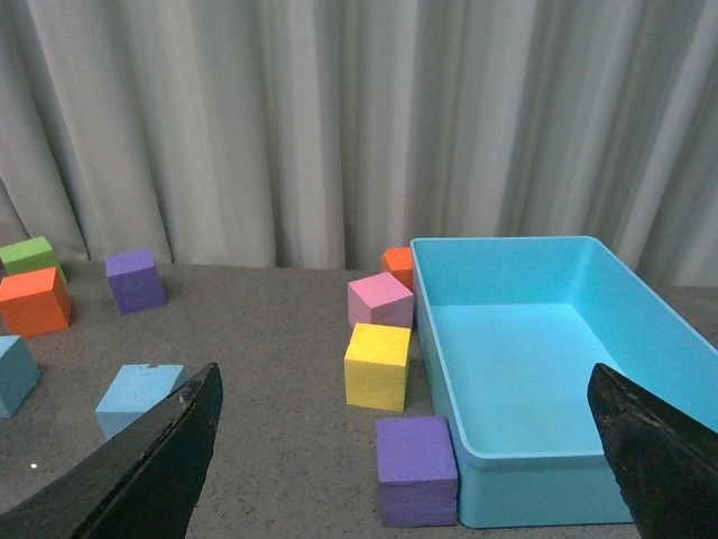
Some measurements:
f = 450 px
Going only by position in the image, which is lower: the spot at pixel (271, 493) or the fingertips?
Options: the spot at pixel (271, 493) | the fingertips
the spot at pixel (271, 493)
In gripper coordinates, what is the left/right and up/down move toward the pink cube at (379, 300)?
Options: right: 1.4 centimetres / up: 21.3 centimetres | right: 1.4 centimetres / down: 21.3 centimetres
right: 1.4 centimetres / down: 21.3 centimetres
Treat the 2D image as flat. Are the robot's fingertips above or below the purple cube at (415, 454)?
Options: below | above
above
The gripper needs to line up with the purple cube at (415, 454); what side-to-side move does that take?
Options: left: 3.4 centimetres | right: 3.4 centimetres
right: 3.4 centimetres
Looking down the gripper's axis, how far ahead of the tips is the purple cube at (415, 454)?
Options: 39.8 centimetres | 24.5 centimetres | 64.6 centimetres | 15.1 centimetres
15.1 centimetres
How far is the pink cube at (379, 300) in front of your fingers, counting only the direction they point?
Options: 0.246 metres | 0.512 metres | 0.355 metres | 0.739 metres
0.355 metres
